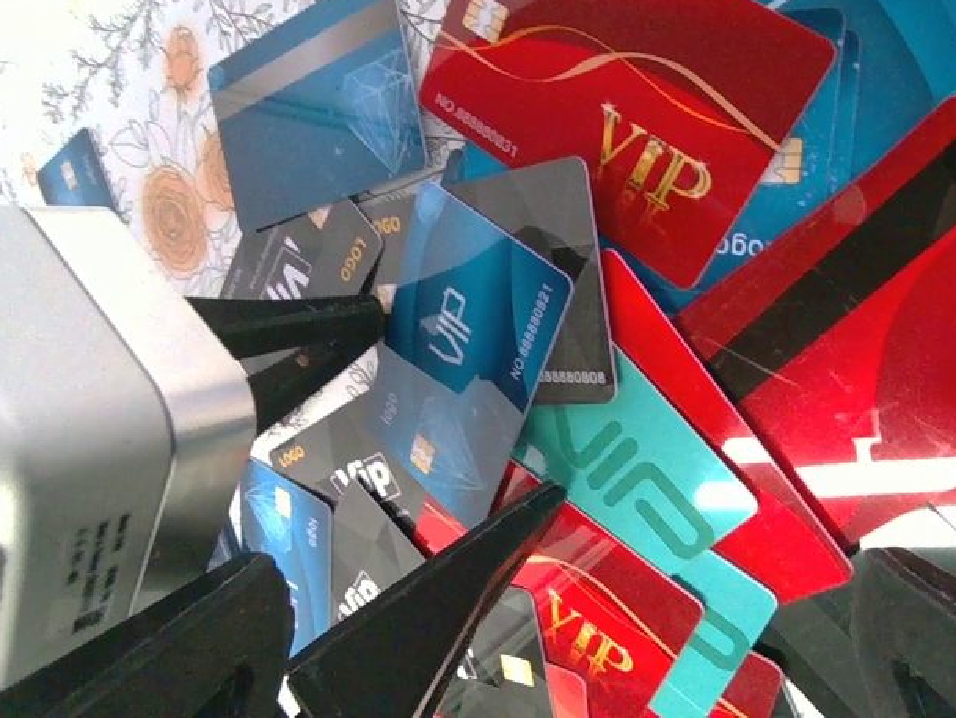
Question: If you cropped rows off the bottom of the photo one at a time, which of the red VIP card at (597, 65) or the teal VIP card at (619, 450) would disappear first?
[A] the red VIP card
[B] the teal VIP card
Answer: [B] the teal VIP card

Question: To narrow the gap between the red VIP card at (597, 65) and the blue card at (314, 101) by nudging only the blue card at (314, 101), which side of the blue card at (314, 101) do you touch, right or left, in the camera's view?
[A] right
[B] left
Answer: [B] left

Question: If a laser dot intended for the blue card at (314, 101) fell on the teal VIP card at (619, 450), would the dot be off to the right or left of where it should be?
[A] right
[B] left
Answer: [A] right

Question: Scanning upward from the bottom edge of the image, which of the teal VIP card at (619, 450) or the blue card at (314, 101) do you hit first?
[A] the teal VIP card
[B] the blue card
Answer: [A] the teal VIP card

